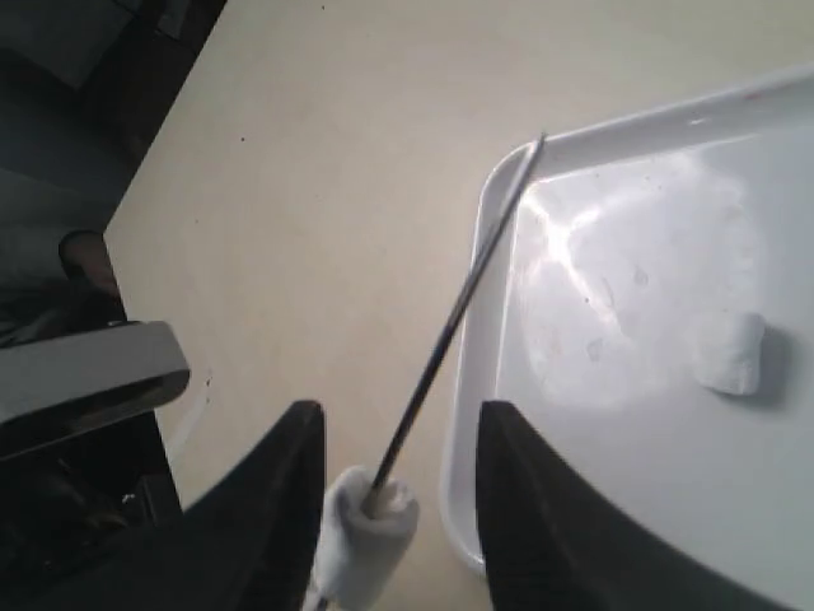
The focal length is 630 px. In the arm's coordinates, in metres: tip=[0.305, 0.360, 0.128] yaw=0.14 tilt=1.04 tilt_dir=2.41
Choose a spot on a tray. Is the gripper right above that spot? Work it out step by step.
Tray: at (659, 217)
Where the gripper would land: (710, 483)
Error right in the picture ≈ -0.006 m
Error up in the picture ≈ 0.103 m
Picture right, in the arm's axes = (cos(yaw), sin(yaw)) = (cos(0.14), sin(0.14)) = (0.990, 0.140)
Picture up, in the arm's axes = (-sin(yaw), cos(yaw)) = (-0.140, 0.990)
Move = error right · picture right + error up · picture up = -0.006 · (0.990, 0.140) + 0.103 · (-0.140, 0.990) = (-0.020, 0.101) m
Target = tip + move = (0.305, 0.360) + (-0.020, 0.101) = (0.285, 0.461) m
Length of the move = √((-0.020)² + 0.101²) = 0.103 m
Lined up (within 0.02 m)? 0.103 ≥ 0.02, so no
